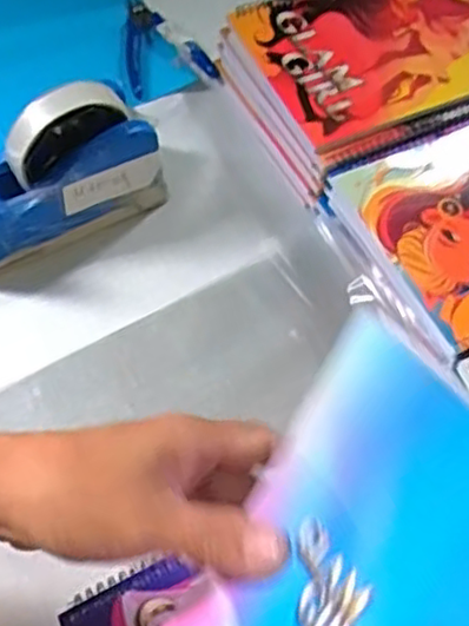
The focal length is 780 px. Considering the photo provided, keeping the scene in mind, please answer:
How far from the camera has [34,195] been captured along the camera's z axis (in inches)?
19.70

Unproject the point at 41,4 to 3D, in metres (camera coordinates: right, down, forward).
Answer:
(-0.164, -0.263, 0.637)

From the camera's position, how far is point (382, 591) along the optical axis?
0.23 m

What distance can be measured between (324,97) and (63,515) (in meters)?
0.39

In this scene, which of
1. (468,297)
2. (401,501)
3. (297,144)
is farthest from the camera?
(297,144)

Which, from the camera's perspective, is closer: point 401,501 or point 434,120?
point 401,501

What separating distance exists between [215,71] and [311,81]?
0.311ft

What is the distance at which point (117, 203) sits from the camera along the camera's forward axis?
54.7 centimetres

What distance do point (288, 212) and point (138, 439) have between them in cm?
29.5

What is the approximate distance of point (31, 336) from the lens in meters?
0.52

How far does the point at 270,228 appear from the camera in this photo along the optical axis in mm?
567

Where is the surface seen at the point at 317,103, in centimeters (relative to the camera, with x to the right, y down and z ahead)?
(6.1, -15.6, 56.6)

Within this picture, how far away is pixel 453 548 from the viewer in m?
0.22

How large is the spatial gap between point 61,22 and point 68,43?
1.9 cm

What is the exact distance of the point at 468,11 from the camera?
62.3 centimetres

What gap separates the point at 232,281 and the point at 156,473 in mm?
261

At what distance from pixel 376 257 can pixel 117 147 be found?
0.610 ft

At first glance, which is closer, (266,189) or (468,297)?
(468,297)

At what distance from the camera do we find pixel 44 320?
20.72 inches

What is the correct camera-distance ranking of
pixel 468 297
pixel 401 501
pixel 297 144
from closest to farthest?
1. pixel 401 501
2. pixel 468 297
3. pixel 297 144

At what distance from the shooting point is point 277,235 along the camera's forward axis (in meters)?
0.56

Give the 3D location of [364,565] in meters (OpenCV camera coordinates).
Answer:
(0.039, 0.076, 0.242)
